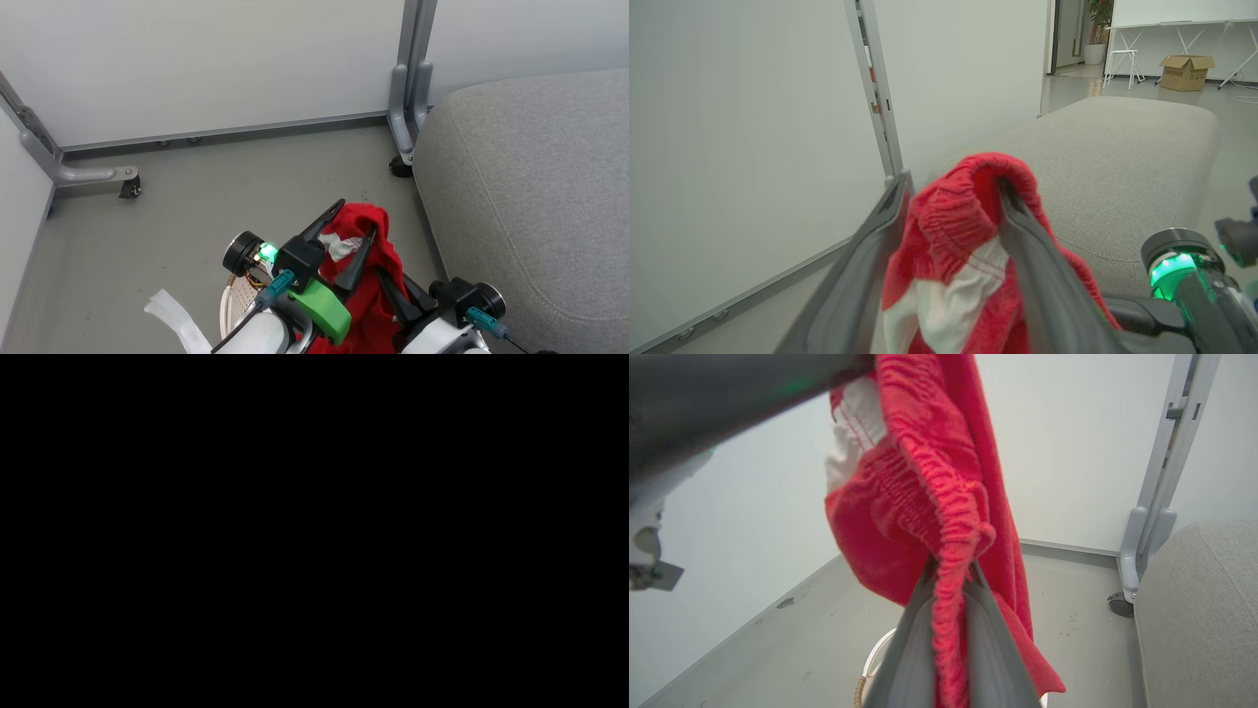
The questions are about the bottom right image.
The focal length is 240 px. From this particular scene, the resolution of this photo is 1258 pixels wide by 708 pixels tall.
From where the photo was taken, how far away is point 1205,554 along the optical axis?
0.35 metres

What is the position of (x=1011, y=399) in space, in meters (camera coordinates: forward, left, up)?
(0.666, -0.194, 0.368)

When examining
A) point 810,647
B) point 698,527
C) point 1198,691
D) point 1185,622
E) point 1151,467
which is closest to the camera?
point 1198,691

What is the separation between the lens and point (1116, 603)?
629mm

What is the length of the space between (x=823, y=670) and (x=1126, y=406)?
100.0 centimetres

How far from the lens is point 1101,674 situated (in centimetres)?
51.3

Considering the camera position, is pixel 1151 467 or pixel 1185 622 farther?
pixel 1151 467

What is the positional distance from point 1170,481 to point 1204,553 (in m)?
0.35

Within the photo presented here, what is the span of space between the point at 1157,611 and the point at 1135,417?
457 mm

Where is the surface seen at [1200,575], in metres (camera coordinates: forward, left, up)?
(0.331, -0.375, -0.064)

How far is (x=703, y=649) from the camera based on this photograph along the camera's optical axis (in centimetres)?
58.5

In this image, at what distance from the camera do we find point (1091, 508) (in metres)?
0.71

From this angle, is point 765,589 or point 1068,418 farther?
point 765,589

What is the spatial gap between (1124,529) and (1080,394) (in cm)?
40.5

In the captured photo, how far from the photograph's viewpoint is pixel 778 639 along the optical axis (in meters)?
0.71

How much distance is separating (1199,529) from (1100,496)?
1.015ft

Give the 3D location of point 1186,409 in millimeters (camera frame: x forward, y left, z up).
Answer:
(517, -558, 279)

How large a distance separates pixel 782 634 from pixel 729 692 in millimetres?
179

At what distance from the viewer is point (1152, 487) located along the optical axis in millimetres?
619

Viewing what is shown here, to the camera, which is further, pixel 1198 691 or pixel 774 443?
pixel 774 443

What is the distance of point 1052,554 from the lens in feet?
2.87

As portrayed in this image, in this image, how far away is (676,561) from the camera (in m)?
0.51

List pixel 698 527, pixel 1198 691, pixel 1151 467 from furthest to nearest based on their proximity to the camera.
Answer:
1. pixel 1151 467
2. pixel 698 527
3. pixel 1198 691
